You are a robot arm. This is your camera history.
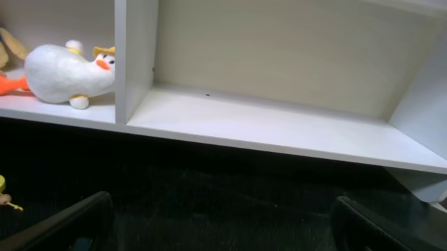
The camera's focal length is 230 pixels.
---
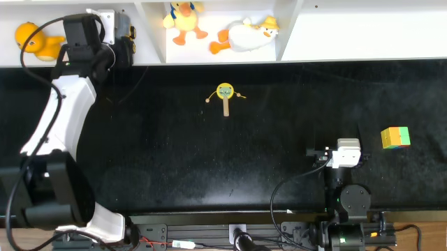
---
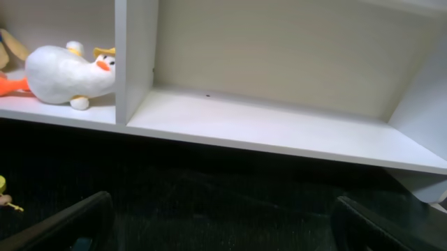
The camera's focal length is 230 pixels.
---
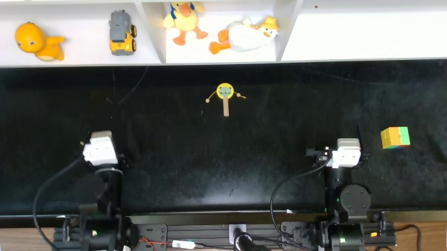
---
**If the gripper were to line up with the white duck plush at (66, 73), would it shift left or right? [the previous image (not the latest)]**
Left

